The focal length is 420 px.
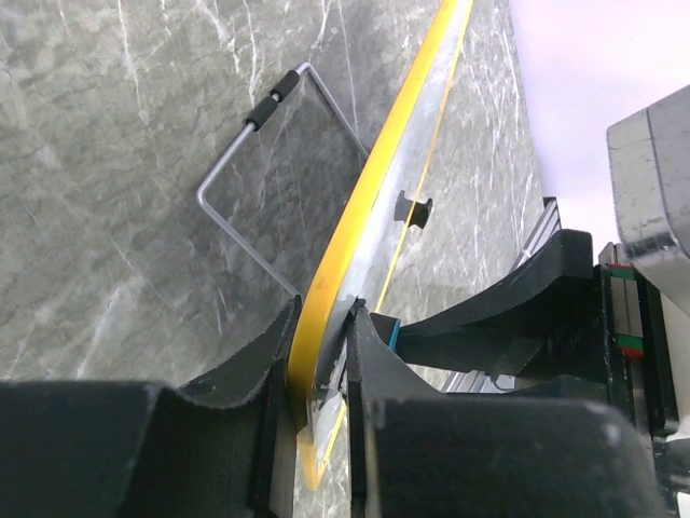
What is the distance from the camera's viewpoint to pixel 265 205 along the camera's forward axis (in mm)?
295

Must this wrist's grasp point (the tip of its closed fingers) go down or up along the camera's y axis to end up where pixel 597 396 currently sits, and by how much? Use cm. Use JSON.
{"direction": "down", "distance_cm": 1.8}

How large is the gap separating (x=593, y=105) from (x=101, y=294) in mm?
730

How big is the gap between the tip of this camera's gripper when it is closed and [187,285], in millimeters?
137

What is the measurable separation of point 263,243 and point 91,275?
0.111 metres

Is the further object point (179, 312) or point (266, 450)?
point (179, 312)

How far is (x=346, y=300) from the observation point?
13.0cm

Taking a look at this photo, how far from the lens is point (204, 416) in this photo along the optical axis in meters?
0.045

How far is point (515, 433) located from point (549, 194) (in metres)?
0.853

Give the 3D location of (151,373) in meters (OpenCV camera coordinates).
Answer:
(-0.110, 0.064, 0.240)

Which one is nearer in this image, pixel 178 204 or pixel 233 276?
pixel 178 204

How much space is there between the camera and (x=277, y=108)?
0.300 metres

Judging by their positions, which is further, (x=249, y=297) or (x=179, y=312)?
(x=249, y=297)

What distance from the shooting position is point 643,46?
585 mm

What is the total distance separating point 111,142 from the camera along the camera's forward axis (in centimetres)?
22.0

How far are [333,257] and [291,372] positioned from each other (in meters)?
0.034

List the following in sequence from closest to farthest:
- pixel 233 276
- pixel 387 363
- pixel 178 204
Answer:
1. pixel 387 363
2. pixel 178 204
3. pixel 233 276

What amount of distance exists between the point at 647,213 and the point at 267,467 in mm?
86

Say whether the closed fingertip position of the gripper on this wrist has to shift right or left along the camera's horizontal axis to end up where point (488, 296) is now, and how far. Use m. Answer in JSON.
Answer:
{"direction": "right", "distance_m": 0.064}

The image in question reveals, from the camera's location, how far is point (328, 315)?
110 mm

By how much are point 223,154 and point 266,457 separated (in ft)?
0.760

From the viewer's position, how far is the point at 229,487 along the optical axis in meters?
0.059

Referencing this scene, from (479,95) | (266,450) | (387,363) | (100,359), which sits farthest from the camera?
(479,95)

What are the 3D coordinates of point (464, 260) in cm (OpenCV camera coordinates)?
(14.9, -0.1, 52.2)

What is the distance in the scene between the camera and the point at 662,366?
0.372ft

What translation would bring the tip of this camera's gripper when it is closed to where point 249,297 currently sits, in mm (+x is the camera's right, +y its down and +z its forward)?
(-58, 7, 139)

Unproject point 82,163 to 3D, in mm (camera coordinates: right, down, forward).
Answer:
(-131, -49, 210)
